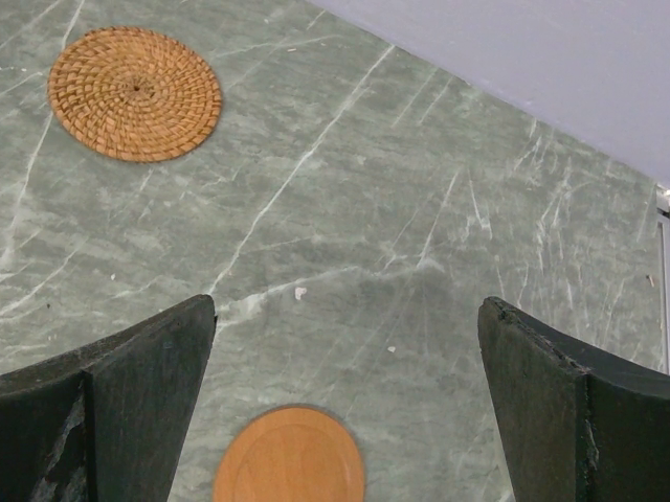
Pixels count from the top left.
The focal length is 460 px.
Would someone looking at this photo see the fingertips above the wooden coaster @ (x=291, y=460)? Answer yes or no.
Yes.
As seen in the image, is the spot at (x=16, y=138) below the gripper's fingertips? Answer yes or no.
No.
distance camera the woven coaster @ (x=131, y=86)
310 mm.
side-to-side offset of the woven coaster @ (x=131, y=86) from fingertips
Left by 155 mm.
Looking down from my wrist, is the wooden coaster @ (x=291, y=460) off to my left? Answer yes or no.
Yes.
